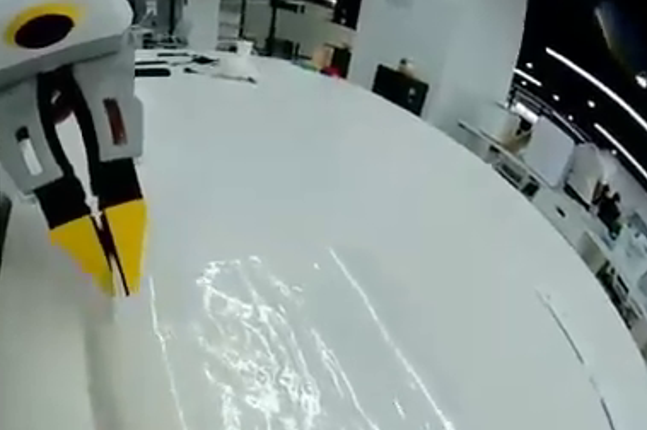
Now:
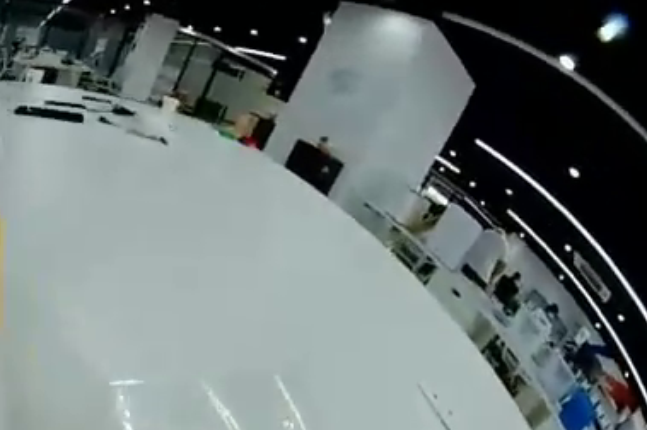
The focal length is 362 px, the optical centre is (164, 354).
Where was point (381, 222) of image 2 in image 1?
[479, 142]
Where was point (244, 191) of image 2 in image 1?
[341, 117]
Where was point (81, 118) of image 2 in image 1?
[167, 72]
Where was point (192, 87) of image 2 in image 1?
[257, 29]
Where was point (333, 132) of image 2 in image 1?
[409, 53]
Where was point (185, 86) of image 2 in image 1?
[249, 28]
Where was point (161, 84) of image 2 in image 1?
[225, 31]
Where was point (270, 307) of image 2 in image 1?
[389, 213]
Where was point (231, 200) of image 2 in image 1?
[331, 125]
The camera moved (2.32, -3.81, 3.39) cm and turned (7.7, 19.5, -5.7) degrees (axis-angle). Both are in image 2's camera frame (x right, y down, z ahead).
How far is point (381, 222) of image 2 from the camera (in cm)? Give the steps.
Match in image 1: (479, 142)
Lens distortion: too large to triangulate
Depth by eye ≈ 210.9 cm
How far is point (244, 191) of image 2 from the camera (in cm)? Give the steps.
Match in image 1: (341, 117)
Lens distortion: too large to triangulate
Depth by eye ≈ 66.8 cm
